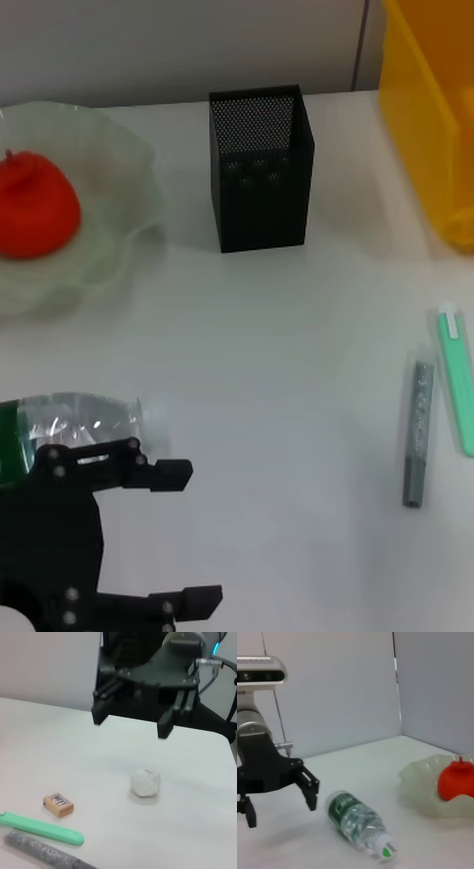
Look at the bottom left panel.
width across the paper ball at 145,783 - 40 mm
